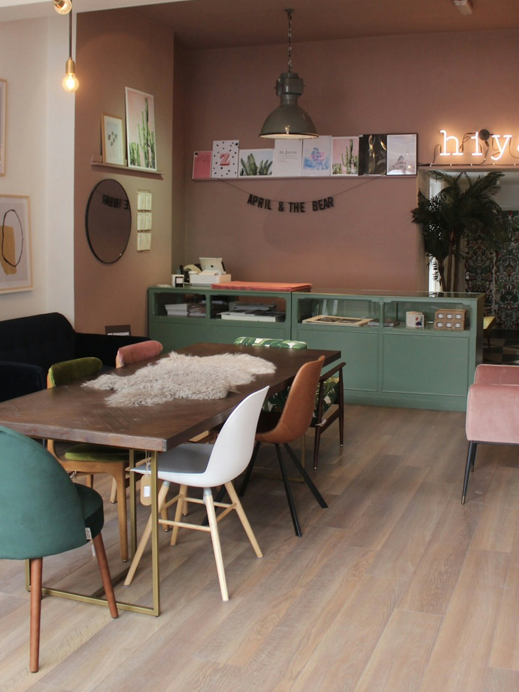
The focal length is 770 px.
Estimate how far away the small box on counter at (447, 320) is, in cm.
657.8
